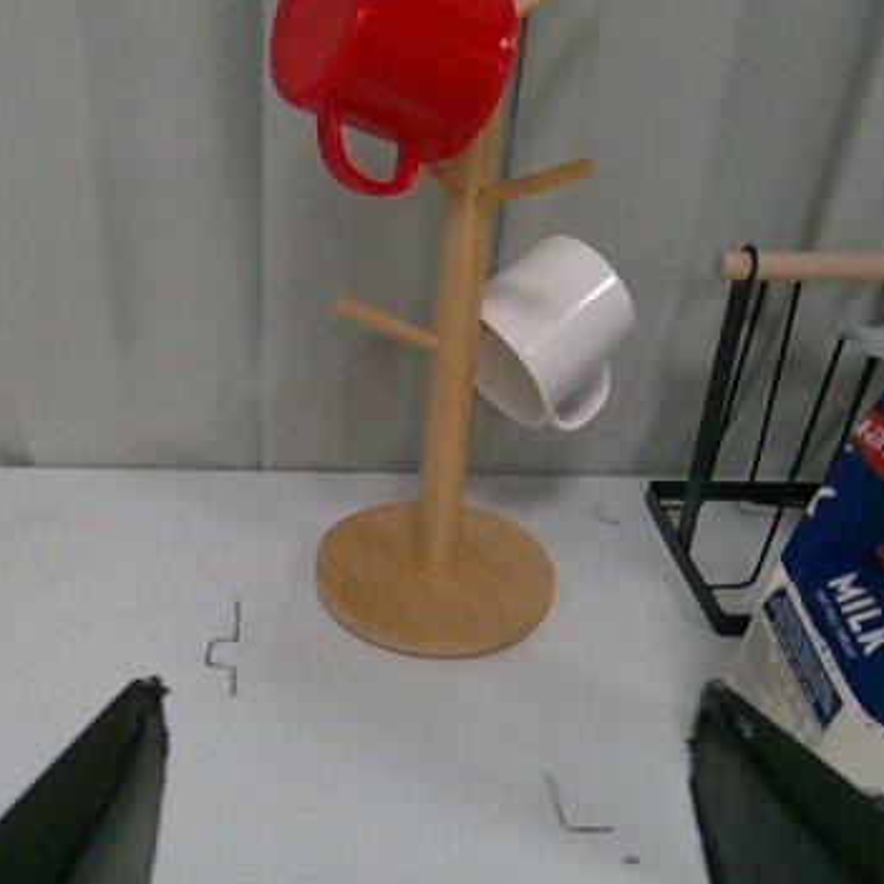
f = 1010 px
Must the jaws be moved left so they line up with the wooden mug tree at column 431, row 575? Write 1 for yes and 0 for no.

0

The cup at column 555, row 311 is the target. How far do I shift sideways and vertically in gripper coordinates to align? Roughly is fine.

To line the gripper up with the cup at column 555, row 311 in its own frame, it should move 10 cm right and 9 cm down.

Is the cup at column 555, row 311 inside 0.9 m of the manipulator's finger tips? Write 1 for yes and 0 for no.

1

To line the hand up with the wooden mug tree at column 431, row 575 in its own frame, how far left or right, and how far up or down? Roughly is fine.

To center the wooden mug tree at column 431, row 575 on the tool axis, the gripper moves 5 cm right and 24 cm down.

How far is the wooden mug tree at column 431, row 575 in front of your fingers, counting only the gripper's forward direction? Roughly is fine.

Along the gripper's pointing direction, the wooden mug tree at column 431, row 575 lies ahead of the fingertips by 35 cm.

